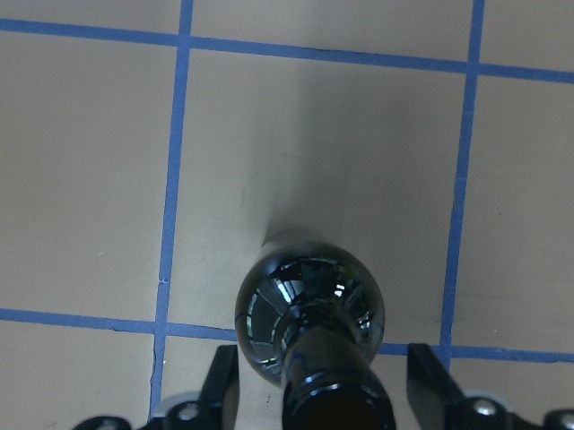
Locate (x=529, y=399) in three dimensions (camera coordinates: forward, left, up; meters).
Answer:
(0.359, -0.207, -0.162)

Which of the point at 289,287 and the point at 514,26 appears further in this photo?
the point at 514,26

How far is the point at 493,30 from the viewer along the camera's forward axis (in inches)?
13.57

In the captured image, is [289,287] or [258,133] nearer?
[289,287]

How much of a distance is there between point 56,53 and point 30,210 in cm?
13.0

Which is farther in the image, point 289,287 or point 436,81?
point 436,81

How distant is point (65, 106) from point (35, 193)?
76 mm

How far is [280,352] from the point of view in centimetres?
16.4

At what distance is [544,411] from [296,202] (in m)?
0.283

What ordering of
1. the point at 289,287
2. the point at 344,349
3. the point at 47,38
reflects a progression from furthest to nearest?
the point at 47,38 → the point at 289,287 → the point at 344,349

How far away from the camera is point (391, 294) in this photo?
13.85 inches

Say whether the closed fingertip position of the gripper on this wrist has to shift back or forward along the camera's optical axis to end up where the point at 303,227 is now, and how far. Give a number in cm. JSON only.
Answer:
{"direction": "forward", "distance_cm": 18.7}

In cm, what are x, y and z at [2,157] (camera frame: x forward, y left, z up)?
(33.9, 23.7, 4.7)

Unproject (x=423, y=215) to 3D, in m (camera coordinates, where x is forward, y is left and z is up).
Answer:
(0.350, -0.112, -0.001)

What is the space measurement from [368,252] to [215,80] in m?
0.191

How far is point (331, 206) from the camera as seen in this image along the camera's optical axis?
1.140ft

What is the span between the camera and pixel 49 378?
0.347m

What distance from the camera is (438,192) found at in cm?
34.9

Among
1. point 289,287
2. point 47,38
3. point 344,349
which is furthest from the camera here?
point 47,38

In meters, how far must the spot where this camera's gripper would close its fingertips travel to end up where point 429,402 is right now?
0.047

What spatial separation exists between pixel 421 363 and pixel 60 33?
36.3 cm

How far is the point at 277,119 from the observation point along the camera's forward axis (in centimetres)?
34.4

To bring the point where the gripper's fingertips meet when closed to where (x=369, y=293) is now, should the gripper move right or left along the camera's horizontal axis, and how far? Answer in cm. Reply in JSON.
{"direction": "right", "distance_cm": 2.5}

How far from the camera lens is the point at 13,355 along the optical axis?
1.134ft

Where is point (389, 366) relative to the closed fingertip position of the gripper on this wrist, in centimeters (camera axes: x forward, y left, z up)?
(19.4, -7.2, -7.2)

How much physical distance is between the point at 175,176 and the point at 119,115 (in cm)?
6.8

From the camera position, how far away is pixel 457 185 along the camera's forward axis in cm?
34.9
